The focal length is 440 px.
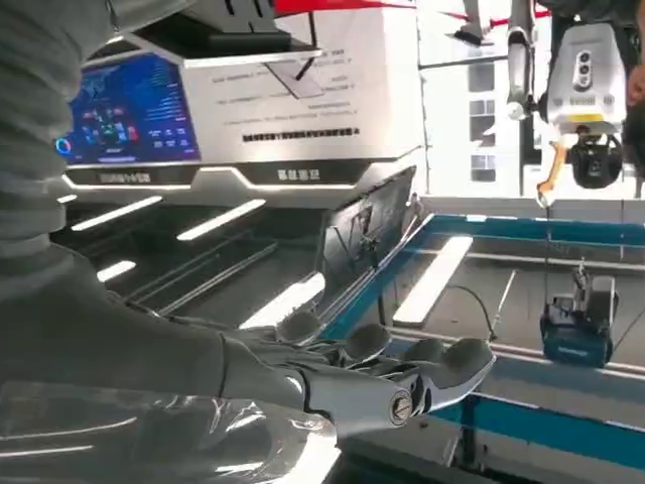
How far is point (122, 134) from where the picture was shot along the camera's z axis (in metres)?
7.132

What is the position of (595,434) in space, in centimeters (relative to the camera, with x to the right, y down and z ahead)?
(114.3, 80.6, 172.8)

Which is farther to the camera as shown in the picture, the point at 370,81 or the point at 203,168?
the point at 203,168

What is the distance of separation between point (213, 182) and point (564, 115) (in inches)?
225.82

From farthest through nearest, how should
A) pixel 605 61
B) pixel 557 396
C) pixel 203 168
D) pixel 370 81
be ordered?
pixel 203 168, pixel 370 81, pixel 557 396, pixel 605 61

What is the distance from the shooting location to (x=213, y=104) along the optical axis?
624.5 cm

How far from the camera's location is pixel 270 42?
3.598ft

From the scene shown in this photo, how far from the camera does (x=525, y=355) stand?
2.097 metres

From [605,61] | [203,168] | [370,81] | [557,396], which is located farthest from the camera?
[203,168]

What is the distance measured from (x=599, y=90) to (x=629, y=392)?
1355 mm

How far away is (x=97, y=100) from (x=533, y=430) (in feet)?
24.708

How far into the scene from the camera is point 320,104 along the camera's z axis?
219.23 inches

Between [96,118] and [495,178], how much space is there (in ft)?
20.364

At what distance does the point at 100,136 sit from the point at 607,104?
753.7 cm

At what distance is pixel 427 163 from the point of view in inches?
233.14

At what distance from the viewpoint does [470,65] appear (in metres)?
5.356

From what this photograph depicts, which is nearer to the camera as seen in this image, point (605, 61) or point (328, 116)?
point (605, 61)

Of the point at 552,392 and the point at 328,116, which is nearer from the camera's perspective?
the point at 552,392

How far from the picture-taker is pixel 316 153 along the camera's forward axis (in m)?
5.805

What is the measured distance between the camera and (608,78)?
146.1 centimetres

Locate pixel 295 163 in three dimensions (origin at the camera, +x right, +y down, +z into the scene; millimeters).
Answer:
(-352, -1064, 5992)

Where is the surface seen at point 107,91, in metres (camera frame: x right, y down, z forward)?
(-3.301, -2.325, 6.958)
